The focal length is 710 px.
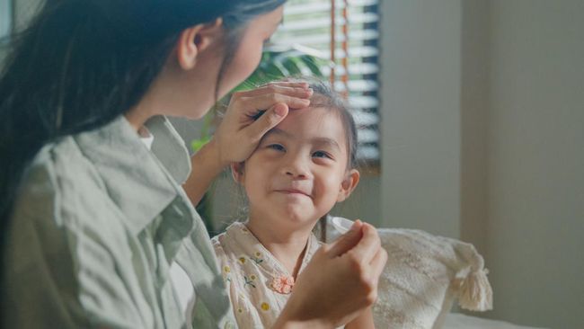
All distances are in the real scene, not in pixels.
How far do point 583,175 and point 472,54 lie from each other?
36 centimetres

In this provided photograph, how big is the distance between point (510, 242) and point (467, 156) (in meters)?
0.21

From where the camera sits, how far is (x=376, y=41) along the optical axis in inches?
70.5

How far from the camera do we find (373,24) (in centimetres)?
179

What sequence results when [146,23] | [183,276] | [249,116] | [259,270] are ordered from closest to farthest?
1. [146,23]
2. [183,276]
3. [249,116]
4. [259,270]

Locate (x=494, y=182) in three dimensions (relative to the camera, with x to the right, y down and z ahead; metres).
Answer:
(0.46, 0.04, 1.61)

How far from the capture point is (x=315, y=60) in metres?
1.36

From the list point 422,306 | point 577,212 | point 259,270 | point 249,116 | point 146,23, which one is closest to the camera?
point 146,23

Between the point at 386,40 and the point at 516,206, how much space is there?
19.5 inches

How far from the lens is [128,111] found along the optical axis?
329mm

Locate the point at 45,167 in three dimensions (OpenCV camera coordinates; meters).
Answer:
(-0.10, 0.00, 0.29)

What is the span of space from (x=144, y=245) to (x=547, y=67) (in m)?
1.34

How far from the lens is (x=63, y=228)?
0.92 ft

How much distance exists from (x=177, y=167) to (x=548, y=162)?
125cm

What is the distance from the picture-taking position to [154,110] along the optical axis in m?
0.34

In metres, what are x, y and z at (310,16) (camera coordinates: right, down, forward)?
(0.05, -0.36, 1.75)

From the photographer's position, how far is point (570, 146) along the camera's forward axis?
1.48 metres

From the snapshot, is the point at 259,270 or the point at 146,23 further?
the point at 259,270

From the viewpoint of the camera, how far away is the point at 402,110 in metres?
1.67

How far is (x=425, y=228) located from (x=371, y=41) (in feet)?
1.64

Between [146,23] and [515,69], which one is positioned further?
[515,69]

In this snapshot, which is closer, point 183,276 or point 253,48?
point 253,48

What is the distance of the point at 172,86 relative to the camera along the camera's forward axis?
1.11 feet
